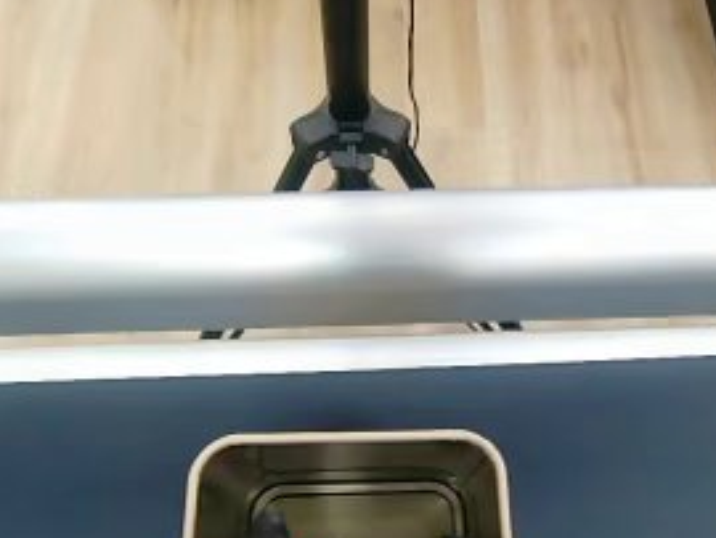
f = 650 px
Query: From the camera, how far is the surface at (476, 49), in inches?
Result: Around 41.6 inches.
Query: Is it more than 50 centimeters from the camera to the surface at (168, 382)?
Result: no
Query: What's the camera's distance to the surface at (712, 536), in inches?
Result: 8.5 inches.
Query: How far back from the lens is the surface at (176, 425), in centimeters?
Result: Around 24.1 centimeters.
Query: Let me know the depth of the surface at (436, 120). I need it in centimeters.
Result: It's 100.2 centimeters away.
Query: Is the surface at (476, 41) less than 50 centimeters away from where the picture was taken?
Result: no
